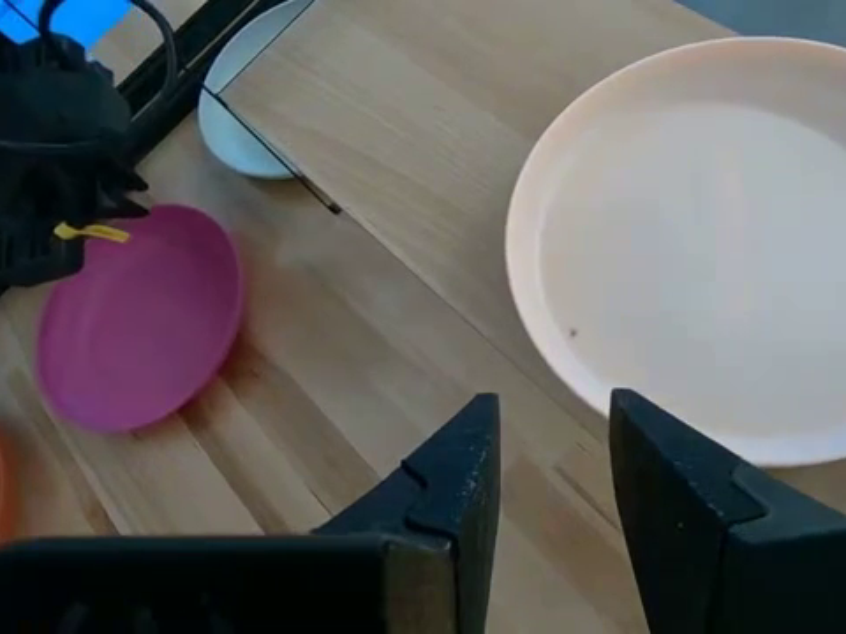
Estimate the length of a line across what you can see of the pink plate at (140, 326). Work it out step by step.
True span ≈ 19.7 cm
Edges: (71, 420), (212, 220)
Span in pixels = √((212 − 71)² + (420 − 220)²) = 245 px
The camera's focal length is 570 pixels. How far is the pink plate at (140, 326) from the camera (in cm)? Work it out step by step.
Distance from the camera = focal length × true span / span in pixels = 570 × 19.7 / 245 = 45.8 cm
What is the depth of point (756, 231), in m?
0.248
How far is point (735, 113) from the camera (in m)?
0.258
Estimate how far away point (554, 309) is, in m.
0.243
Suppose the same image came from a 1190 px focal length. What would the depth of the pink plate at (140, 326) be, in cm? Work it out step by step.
Distance from the camera = focal length × true span / span in pixels = 1190 × 19.7 / 245 = 95.7 cm
